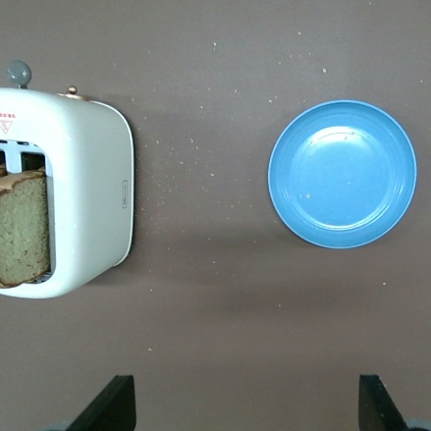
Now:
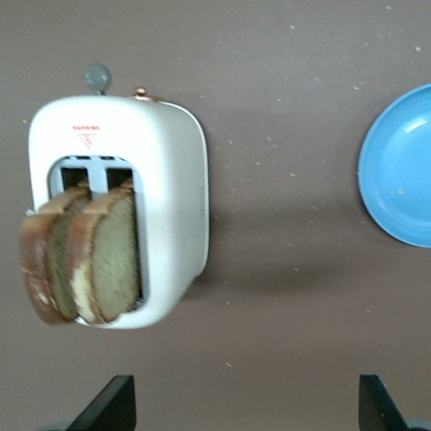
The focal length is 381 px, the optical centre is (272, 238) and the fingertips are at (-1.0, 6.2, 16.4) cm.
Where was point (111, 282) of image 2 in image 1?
[12, 250]
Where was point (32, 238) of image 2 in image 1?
out of view
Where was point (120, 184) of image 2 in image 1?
[38, 168]
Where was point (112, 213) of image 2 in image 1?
[17, 190]
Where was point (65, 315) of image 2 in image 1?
out of view
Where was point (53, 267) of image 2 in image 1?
out of view
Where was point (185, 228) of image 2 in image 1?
[96, 212]
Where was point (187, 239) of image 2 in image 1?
[99, 222]
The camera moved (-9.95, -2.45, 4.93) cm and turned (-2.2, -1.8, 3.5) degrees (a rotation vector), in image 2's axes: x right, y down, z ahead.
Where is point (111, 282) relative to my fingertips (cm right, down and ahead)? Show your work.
In image 1: (12, 250)
Lens distortion: small
Without the rotation = (12, 250) rotated by (2.2, 1.8, -3.5) degrees = (30, 250)
Disparity in x = 30 - 111 = -81 px
Pixels from centre = 30 - 272 = -242 px
Depth = (focal length · move right - pixels from centre · move ahead) / disparity = (381 · (-9.95) - (-242) · 4.93) / (-81) = (-3790.95 - (-1193.06)) / (-81) = -2597.89 / (-81) = 32.1 cm
Right of the camera = (x - centre x) · depth / focal length = (111 - 272) · 32.1 / 381 = -13.6 cm
Down from the camera = (y - centre y) · depth / focal length = (282 - 238) · 32.1 / 381 = 3.7 cm
Offset = (right, down, depth) - fingertips = (-13.6, 3.7, 32.1) - (-1.0, 6.2, 16.4) = (-12.6, -2.5, 15.7) cm
Between the fingers? no
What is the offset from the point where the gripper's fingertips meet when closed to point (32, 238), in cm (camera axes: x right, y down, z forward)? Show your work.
In image 1: out of view, so can't triangulate
Depth by eye ≈ 28.0 cm
Right of the camera ≈ -17.8 cm
Down from the camera ≈ 0.0 cm
Offset = (right, down, depth) - fingertips = (-17.8, 0.0, 28.0) - (-1.0, 6.2, 16.4) = (-16.8, -6.2, 11.6) cm
Between the fingers? no
